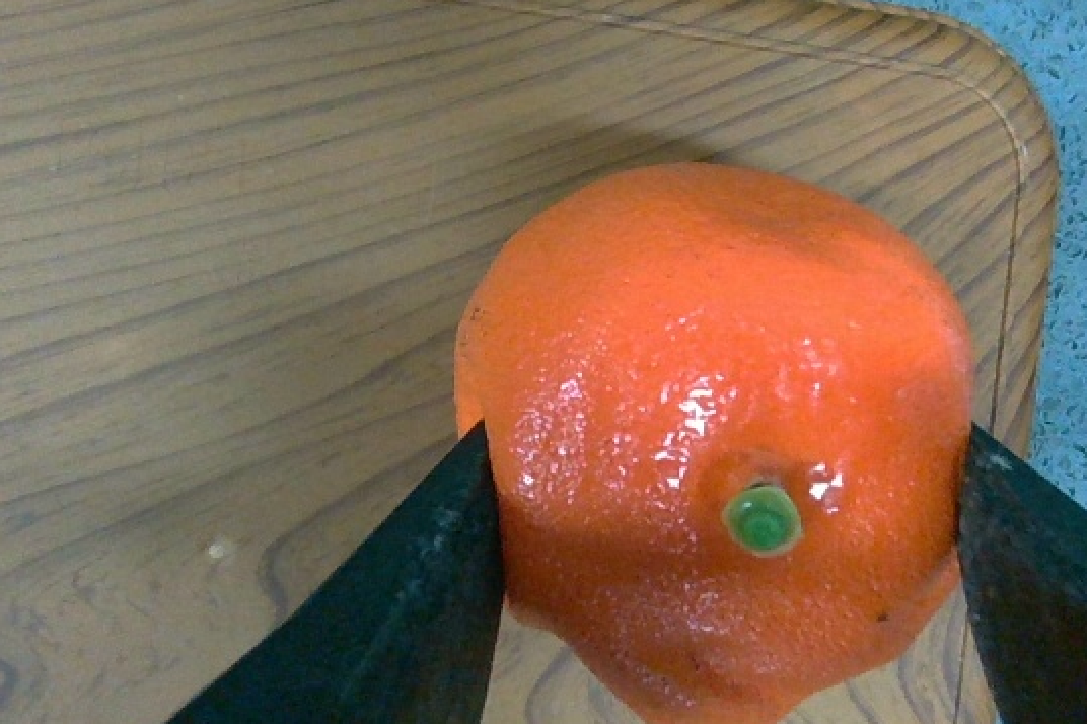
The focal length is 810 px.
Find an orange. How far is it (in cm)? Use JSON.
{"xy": [712, 366], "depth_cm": 8.4}
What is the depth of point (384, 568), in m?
0.07
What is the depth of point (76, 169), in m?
0.13
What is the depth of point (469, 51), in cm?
13.6
